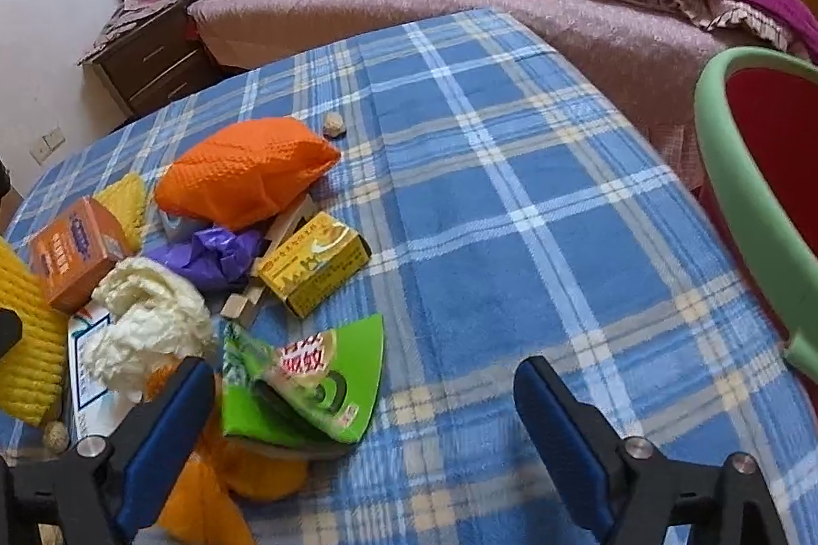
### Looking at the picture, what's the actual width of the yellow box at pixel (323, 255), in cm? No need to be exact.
around 4 centimeters

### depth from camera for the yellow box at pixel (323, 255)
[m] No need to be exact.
around 0.17 meters

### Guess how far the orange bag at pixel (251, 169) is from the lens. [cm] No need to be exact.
around 18 centimeters

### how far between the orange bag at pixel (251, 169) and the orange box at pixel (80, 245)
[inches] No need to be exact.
around 4 inches

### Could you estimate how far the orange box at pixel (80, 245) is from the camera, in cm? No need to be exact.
around 19 centimeters

